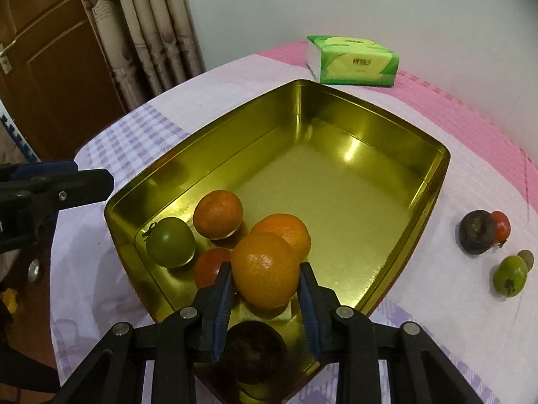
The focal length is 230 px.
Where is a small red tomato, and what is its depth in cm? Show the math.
Location: (208, 265)
Edges: (196, 285), (222, 247)
Size in pixels = √((222 − 196)² + (285 − 247)²) = 46 px
Real size ≈ 2.9 cm
Distance = focal length × real size ÷ size in pixels = 230 × 2.9 ÷ 46 = 14.5 cm
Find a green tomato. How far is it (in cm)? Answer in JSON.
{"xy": [169, 239], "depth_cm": 14.5}
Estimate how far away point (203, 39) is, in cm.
79.5
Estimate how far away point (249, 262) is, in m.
0.103
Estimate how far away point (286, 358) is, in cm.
12.0
